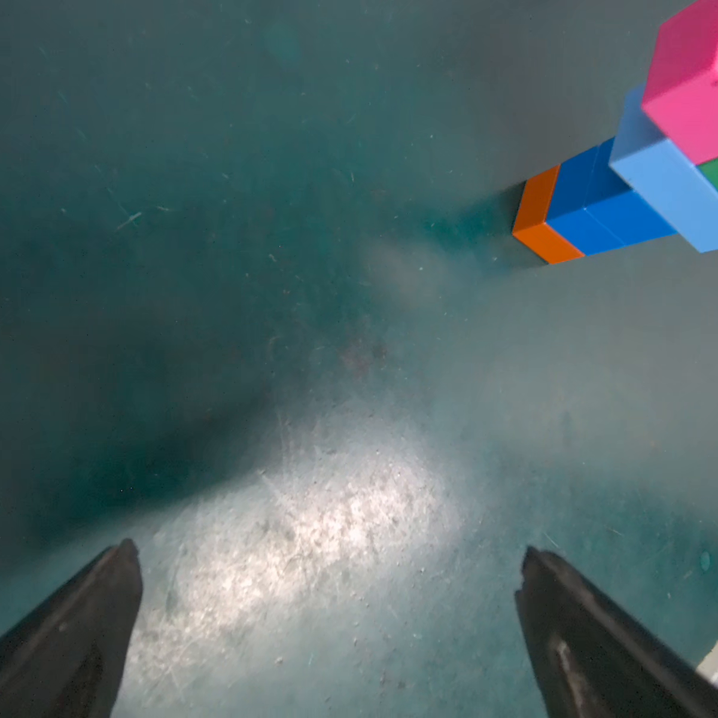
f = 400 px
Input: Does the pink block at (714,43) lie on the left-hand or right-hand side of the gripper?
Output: Right
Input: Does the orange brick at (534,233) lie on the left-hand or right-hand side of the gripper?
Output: Right
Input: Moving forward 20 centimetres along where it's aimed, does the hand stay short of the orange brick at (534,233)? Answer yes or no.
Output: No
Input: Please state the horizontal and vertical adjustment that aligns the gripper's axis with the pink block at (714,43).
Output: 0.101 metres to the right, 0.108 metres up
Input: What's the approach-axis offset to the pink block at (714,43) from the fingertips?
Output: 0.067 metres
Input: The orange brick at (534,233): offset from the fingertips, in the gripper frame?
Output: 0.097 metres to the right, 0.048 metres up, 0.133 metres forward
